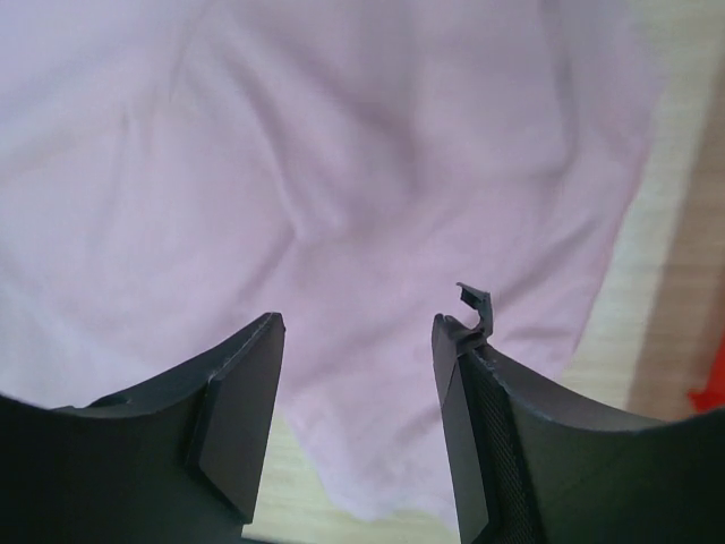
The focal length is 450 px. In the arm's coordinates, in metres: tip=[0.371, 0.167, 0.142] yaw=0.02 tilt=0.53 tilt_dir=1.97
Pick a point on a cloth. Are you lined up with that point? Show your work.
Cloth: pixel (218, 163)
Going straight down, the gripper lands at: (406, 223)
Error right in the picture ~ -0.116 m
Error up in the picture ~ 0.031 m
Picture right, in the arm's axes = (cos(yaw), sin(yaw)) = (cos(0.02), sin(0.02)) = (1.000, 0.020)
Picture up, in the arm's axes = (-sin(yaw), cos(yaw)) = (-0.020, 1.000)
Move = error right * picture right + error up * picture up = -0.116 * (1.000, 0.020) + 0.031 * (-0.020, 1.000) = (-0.117, 0.029) m
Target = tip + move = (0.371, 0.167) + (-0.117, 0.029) = (0.254, 0.196) m
Length of the move = sqrt((-0.117)**2 + 0.029**2) = 0.121 m
Lined up (within 0.02 m)? 0.121 >= 0.02, so no
